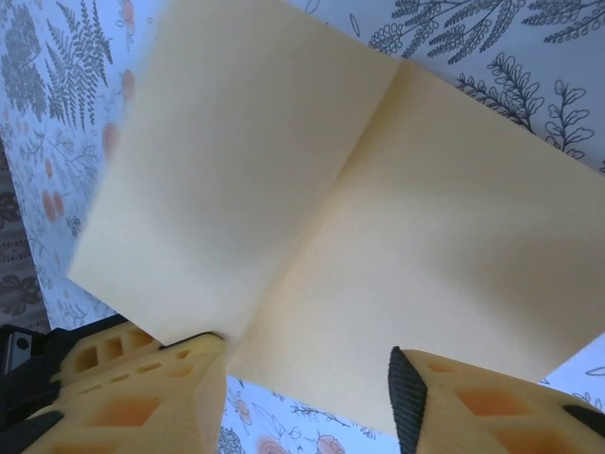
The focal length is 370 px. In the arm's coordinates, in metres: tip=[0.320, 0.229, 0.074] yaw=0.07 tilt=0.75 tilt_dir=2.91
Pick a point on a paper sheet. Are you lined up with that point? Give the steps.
Paper sheet: at (457, 246)
Where the gripper would land, going straight down: (408, 297)
Error right in the picture ~ 0.016 m
Error up in the picture ~ 0.022 m
Picture right, in the arm's axes = (cos(yaw), sin(yaw)) = (cos(0.07), sin(0.07)) = (0.998, 0.070)
Picture up, in the arm's axes = (-sin(yaw), cos(yaw)) = (-0.070, 0.998)
Move = error right * picture right + error up * picture up = 0.016 * (0.998, 0.070) + 0.022 * (-0.070, 0.998) = (0.014, 0.023) m
New position = tip + move = (0.320, 0.229) + (0.014, 0.023) = (0.334, 0.252) m
Length of the move = sqrt(0.014**2 + 0.023**2) = 0.027 m
Lined up (within 0.02 m)? 0.027 >= 0.02, so no
